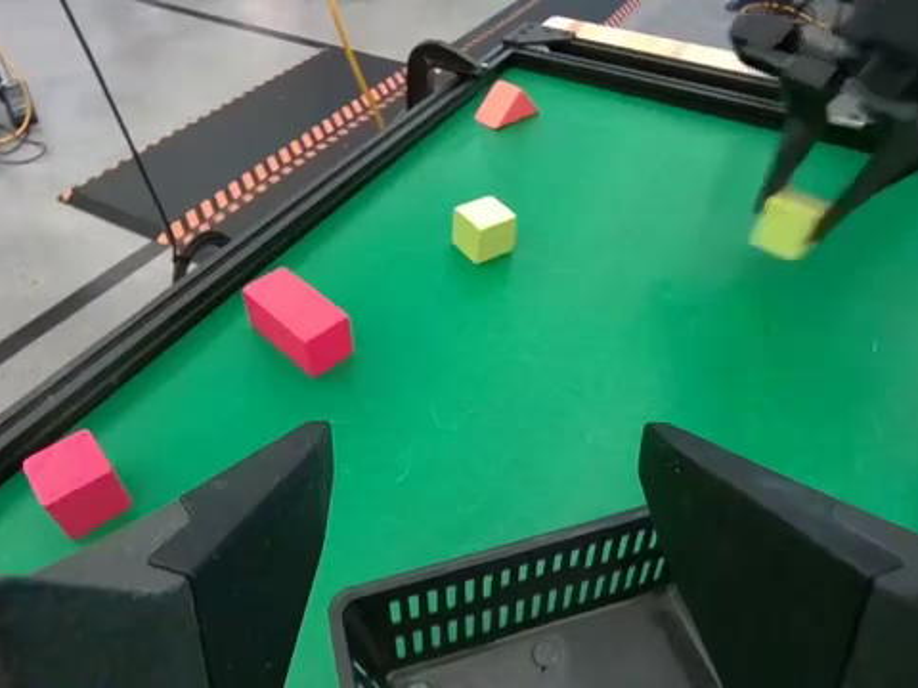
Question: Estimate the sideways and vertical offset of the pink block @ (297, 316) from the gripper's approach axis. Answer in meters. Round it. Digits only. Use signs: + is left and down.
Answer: (0.09, 0.04)

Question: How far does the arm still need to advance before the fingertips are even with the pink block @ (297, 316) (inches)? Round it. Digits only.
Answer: 9

